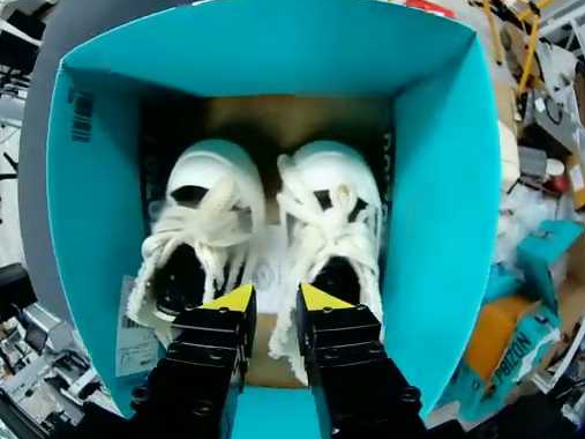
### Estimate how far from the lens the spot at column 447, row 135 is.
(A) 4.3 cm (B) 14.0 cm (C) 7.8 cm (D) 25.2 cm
(B)

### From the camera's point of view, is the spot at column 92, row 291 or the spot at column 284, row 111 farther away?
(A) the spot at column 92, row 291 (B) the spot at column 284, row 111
(B)

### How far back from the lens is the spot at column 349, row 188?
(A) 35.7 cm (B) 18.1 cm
(B)

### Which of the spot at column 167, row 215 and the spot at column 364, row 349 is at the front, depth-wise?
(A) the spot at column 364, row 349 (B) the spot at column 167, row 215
(A)

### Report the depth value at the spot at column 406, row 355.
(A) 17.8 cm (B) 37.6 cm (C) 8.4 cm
(A)

